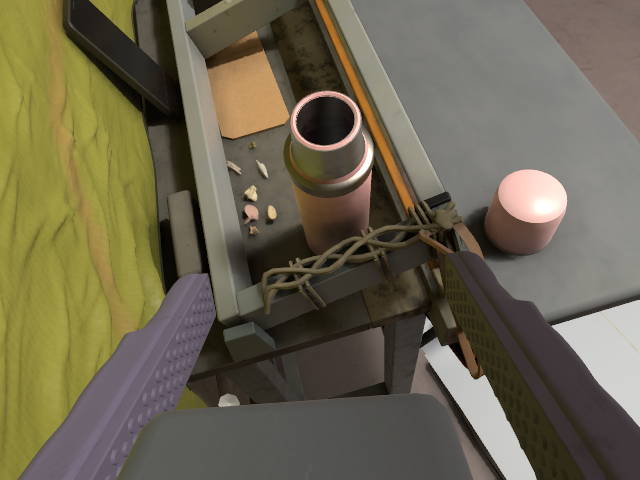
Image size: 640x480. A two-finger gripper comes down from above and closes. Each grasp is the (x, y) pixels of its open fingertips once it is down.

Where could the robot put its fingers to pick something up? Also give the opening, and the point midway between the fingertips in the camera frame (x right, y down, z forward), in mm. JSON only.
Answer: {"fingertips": [[480, 197], [570, 231]], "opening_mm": 82, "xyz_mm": [188, -24, 443]}

